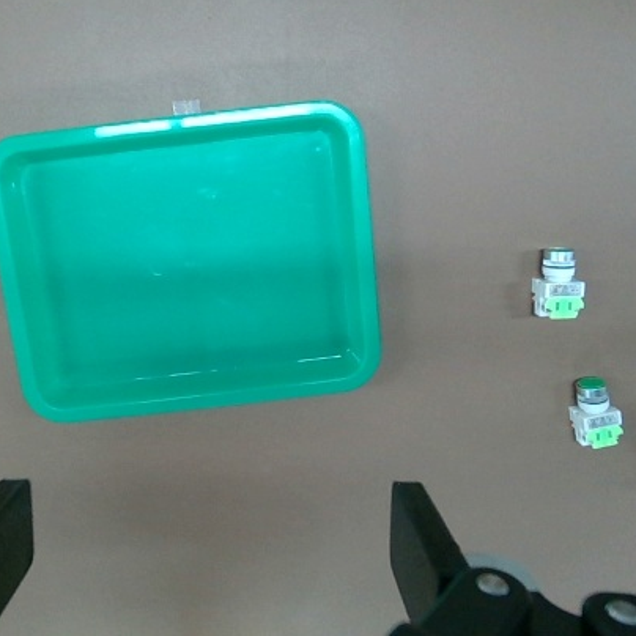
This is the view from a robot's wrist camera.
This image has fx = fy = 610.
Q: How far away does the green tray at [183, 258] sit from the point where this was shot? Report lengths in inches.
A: Roughly 22in.
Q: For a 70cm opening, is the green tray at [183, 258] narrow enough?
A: yes
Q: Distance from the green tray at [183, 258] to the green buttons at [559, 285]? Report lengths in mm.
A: Just about 348mm.
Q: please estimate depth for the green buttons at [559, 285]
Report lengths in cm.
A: 56cm from the camera.
